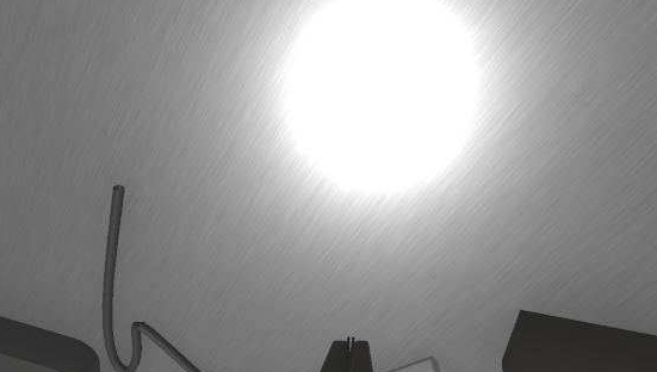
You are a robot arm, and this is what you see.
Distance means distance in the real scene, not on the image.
The segment joining the spot at pixel (32, 346) and the spot at pixel (540, 274) has a length of 25 centimeters.
The distance separating the spot at pixel (439, 240) and the spot at pixel (191, 224) is roughly 11 centimeters.
In camera coordinates, the spot at pixel (439, 240) has a depth of 23 centimeters.
The spot at pixel (249, 47) lies at roughly 21 centimeters from the camera.
In the depth comparison of the spot at pixel (364, 44) and the spot at pixel (540, 274), the closer one is the spot at pixel (364, 44).
